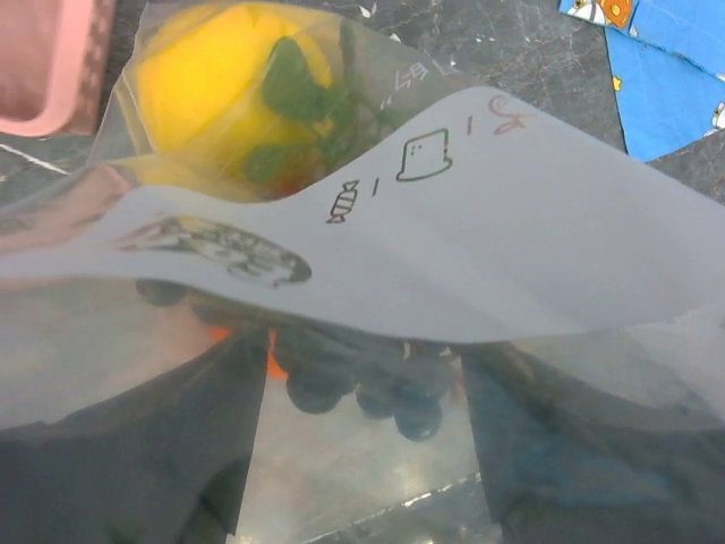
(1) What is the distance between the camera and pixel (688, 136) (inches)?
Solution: It's roughly 15 inches from the lens.
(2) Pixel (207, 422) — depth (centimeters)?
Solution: Looks like 9 centimeters.
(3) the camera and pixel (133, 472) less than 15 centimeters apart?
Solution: Yes.
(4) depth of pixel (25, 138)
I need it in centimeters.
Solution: Close to 25 centimeters.
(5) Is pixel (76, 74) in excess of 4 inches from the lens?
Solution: Yes.
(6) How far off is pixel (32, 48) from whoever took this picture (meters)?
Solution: Looks like 0.24 meters.
